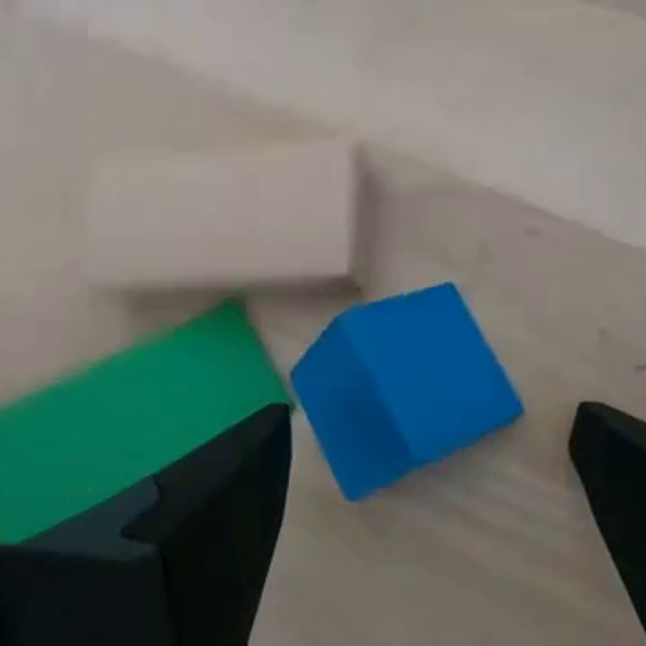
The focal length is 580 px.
- Could you tell me the side and height adjustment to line the gripper up with the green block at pixel (65, 445), in millimeters?
- 70 mm to the left and 4 mm down should do it.
- How far to the side of the end effector does the blue block at pixel (404, 392) lie, in millimeters?
- My estimate is 6 mm to the left.
